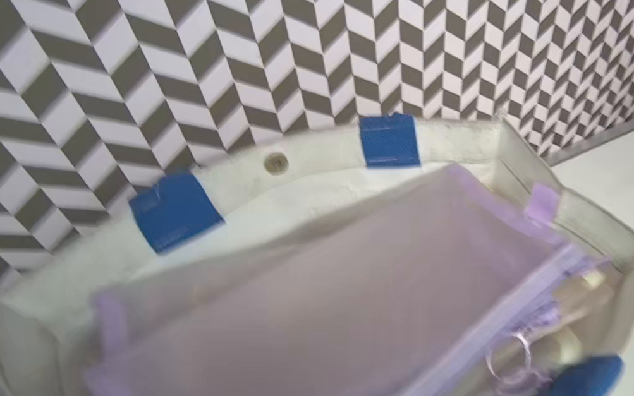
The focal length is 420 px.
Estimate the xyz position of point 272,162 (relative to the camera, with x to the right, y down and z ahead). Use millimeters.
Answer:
(-26, -22, 309)

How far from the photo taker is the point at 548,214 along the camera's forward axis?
0.248 meters

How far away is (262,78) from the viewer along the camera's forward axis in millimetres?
390

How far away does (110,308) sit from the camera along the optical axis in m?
0.259

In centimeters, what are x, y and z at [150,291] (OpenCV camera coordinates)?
(-8.7, 5.0, 27.0)

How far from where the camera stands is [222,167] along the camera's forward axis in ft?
0.993

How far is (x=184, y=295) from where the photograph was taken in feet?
0.873

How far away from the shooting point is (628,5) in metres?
0.466

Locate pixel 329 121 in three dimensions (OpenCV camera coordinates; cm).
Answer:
(1.8, -7.0, 43.5)

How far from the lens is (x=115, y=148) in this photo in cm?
39.3

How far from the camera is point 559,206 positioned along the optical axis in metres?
0.244

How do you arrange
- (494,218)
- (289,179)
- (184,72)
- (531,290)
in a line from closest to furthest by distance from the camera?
(531,290), (494,218), (289,179), (184,72)

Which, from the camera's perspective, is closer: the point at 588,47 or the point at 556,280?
the point at 556,280

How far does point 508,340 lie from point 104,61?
0.323 m

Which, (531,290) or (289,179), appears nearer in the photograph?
(531,290)

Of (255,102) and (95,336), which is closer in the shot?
(95,336)

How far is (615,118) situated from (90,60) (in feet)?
2.237

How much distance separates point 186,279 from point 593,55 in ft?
1.795

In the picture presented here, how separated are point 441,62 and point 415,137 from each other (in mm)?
170

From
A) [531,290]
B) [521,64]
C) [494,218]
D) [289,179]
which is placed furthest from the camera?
[521,64]

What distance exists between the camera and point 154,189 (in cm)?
29.4

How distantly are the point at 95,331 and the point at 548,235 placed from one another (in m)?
0.262
